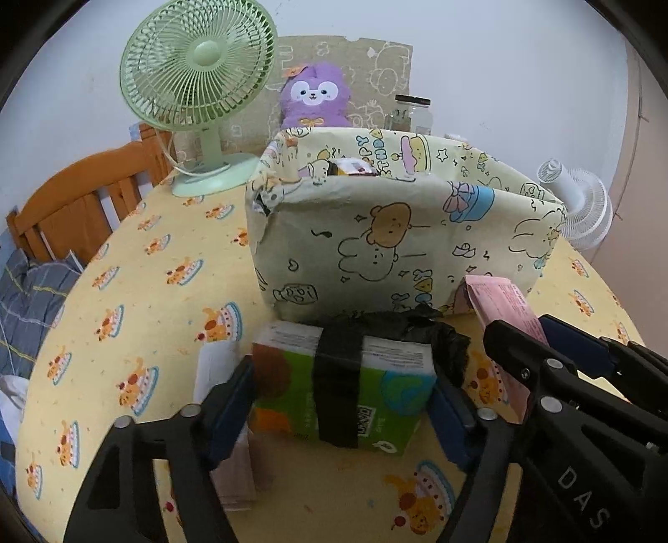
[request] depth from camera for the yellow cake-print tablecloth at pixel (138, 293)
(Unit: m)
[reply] 0.186 m
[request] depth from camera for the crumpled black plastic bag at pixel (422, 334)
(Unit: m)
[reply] 0.123 m
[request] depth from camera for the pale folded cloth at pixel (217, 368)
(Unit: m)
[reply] 0.124 m
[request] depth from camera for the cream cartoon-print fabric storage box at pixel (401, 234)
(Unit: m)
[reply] 0.115 m
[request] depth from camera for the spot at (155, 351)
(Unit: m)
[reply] 0.147 m
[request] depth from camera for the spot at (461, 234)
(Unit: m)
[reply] 0.120 m
